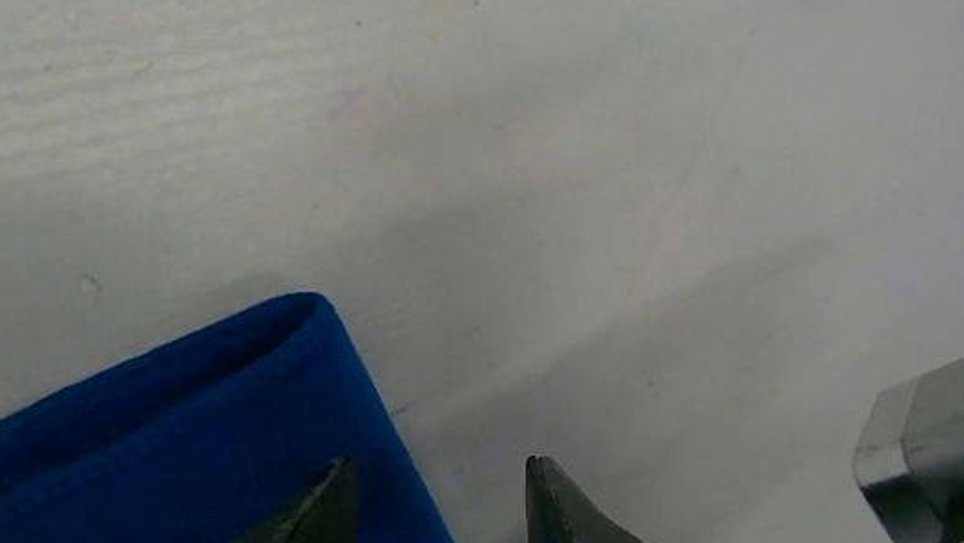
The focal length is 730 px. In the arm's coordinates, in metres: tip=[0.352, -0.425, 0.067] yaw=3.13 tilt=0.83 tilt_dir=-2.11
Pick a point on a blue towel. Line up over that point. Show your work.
Blue towel: at (39, 517)
Spot straight below the gripper: (363, 416)
Offset right in the picture ≈ -0.074 m
Offset up in the picture ≈ -0.013 m
Picture right, in the arm's axes = (cos(yaw), sin(yaw)) = (cos(3.13), sin(3.13)) = (-1.000, 0.012)
Picture up, in the arm's axes = (-sin(yaw), cos(yaw)) = (-0.012, -1.000)
Move = offset right × picture right + offset up × picture up = -0.074 × (-1.000, 0.012) + (-0.013) × (-0.012, -1.000) = (0.074, 0.012) m
New position = tip + move = (0.352, -0.425) + (0.074, 0.012) = (0.426, -0.413) m
Length of the move = √(0.074² + 0.012²) = 0.075 m
Lined up before moving (within 0.02 m)? 0.075 ≥ 0.02, so no
